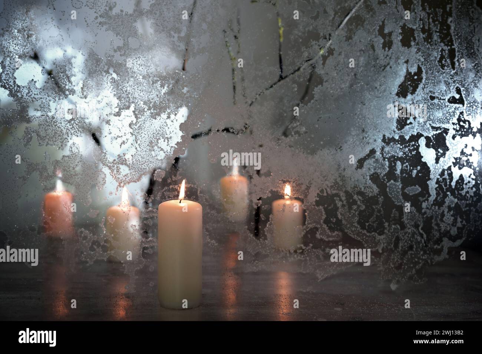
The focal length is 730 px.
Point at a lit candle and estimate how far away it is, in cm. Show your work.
Pixel: (180, 253)
Edge pixels: (180, 307), (182, 180)
Size in pixels = √((182 - 180)² + (307 - 180)²) = 127 px
True size ≈ 14.5 cm
Distance from the camera = focal length · true size / size in pixels = 730 · 14.5 / 127 = 83.3 cm
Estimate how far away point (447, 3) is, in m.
0.932
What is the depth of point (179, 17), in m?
0.912
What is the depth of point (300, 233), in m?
0.925
